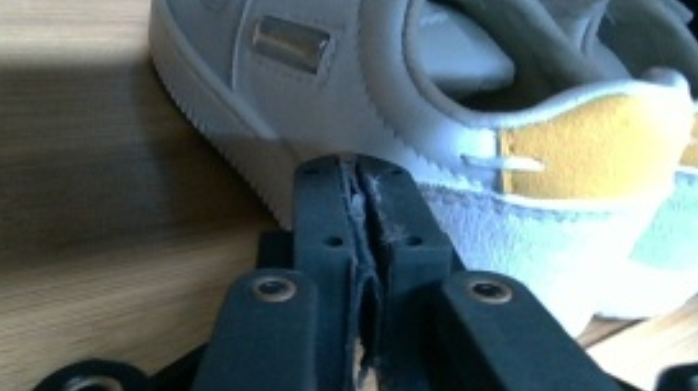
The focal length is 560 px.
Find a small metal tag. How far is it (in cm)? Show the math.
Pixel: (292, 44)
Edge pixels: (255, 31), (320, 53)
Size in pixels = sqrt((320 - 255)**2 + (53 - 31)**2) = 69 px
Physical size ~ 1.5 cm
Distance from the camera = focal length * physical size / size in pixels = 560 * 1.5 / 69 = 12.2 cm
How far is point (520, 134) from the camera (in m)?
0.099
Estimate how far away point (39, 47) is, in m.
0.159
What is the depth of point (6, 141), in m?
0.132
